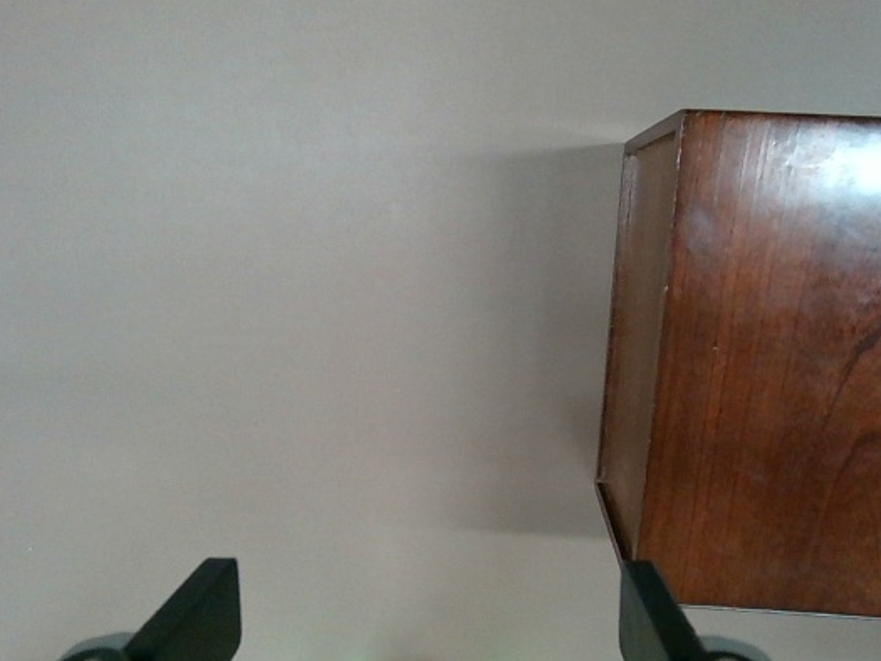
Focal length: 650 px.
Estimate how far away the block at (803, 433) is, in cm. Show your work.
Physical span ≈ 33.8 cm
Edge pixels: (796, 609), (817, 116)
Span in pixels = √((817 - 796)² + (609 - 116)²) = 493 px
Distance = focal length · physical span / span in pixels = 650 · 33.8 / 493 = 44.6 cm
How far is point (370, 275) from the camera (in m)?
0.65
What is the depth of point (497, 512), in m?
0.69
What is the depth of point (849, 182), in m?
0.41
